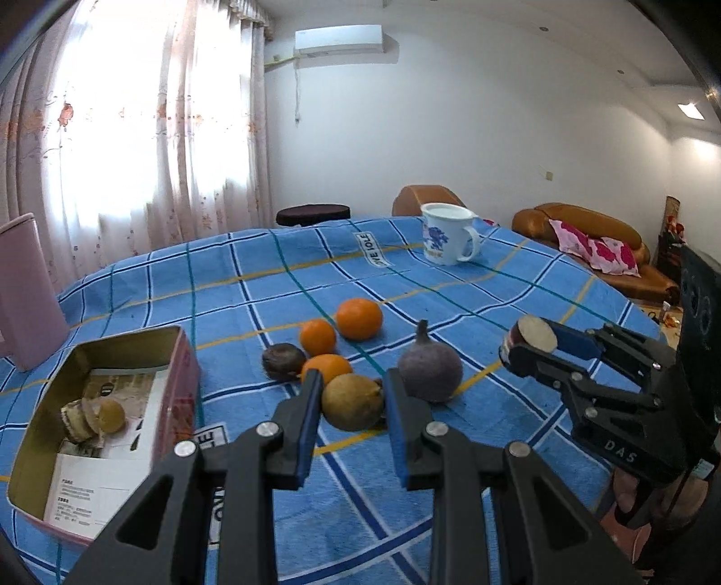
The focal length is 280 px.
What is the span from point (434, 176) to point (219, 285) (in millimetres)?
2436

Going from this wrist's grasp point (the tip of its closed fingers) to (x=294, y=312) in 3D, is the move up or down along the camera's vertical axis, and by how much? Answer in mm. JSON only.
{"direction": "up", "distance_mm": 29}

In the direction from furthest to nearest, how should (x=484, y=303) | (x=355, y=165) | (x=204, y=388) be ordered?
1. (x=355, y=165)
2. (x=484, y=303)
3. (x=204, y=388)

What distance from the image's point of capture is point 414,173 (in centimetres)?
228.8

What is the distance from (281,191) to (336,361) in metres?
2.61

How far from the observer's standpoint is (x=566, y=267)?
345 millimetres

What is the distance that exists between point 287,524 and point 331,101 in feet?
9.12

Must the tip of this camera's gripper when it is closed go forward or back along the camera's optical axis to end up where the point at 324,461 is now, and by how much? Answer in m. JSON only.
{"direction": "forward", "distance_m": 0.024}

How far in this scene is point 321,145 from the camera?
87.68 inches

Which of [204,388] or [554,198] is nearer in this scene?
[204,388]

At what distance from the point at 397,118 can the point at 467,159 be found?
75.6 cm

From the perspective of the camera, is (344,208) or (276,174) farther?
(276,174)

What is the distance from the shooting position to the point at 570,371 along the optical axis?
11.7cm

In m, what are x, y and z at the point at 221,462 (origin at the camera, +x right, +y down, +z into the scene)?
(-0.039, 0.046, 0.066)

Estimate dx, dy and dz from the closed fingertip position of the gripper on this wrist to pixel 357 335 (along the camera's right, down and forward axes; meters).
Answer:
(0.005, -0.008, 0.137)

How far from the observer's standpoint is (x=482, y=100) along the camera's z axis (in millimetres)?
1848

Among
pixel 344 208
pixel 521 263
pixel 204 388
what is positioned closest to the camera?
pixel 204 388

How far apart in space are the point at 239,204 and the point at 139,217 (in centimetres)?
103.8

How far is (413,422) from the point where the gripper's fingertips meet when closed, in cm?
5.3

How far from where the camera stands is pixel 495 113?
189.3 cm

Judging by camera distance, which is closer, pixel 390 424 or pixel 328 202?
pixel 390 424

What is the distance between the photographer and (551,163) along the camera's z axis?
2017mm

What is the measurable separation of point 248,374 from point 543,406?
0.844 ft

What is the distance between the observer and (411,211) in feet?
4.97

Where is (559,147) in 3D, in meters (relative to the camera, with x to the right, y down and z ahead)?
(2.203, -1.702, 1.916)

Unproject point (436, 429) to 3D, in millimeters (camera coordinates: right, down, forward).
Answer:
(26, 38, 77)

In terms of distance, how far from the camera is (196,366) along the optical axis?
21.7 centimetres
